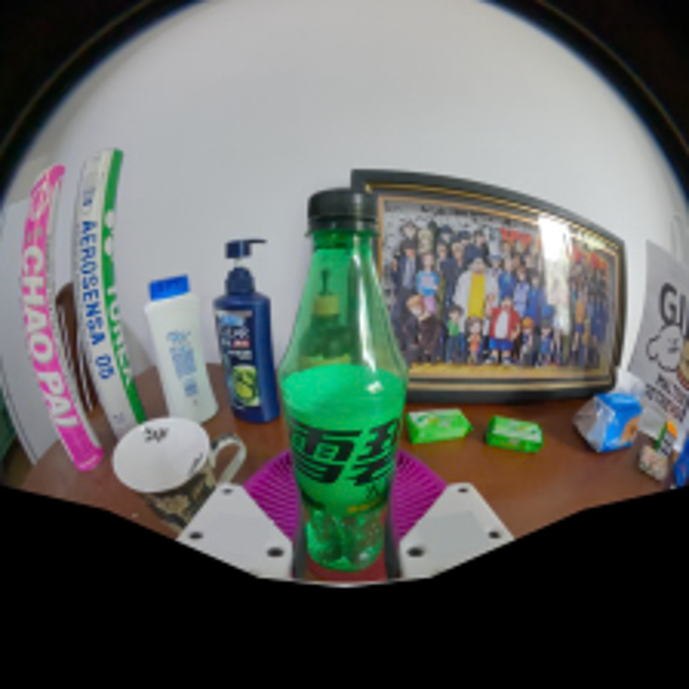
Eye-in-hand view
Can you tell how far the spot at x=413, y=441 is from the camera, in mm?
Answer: 321
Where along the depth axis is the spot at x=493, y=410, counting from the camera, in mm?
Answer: 378
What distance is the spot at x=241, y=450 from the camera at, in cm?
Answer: 20.6
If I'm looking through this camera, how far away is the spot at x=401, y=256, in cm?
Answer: 37.6
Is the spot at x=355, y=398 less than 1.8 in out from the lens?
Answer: Nope
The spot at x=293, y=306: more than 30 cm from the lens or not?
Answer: Yep
